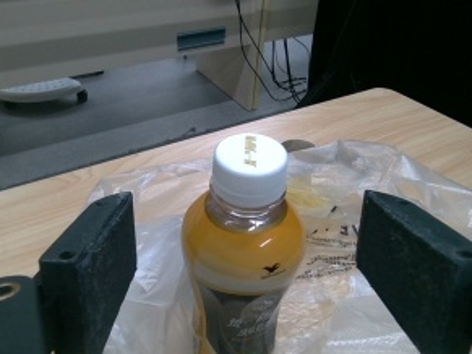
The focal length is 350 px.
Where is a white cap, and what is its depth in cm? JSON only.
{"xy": [250, 158], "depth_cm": 13.6}
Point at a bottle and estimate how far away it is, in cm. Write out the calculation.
Location: (242, 231)
Edge pixels: (186, 267), (302, 253)
Size in pixels = sqrt((302 - 186)^2 + (267 - 253)^2) = 117 px
True size ≈ 5.3 cm
Depth = focal length * true size / size in pixels = 350 * 5.3 / 117 = 15.9 cm
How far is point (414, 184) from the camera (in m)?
0.272
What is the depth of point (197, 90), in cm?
190.2
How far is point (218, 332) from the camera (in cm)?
18.9
